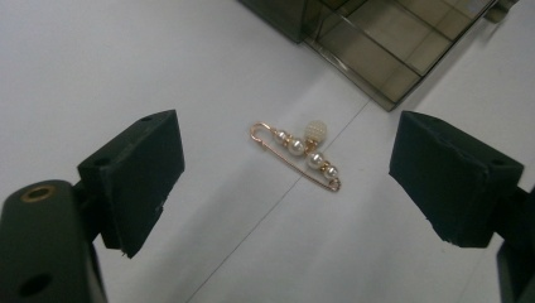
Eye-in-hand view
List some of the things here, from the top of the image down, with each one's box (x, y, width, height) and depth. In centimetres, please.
brown transparent organizer box: [241, 0, 276, 111]; 18.2 cm
gold pearl safety pin: [250, 121, 91, 71]; 14.6 cm

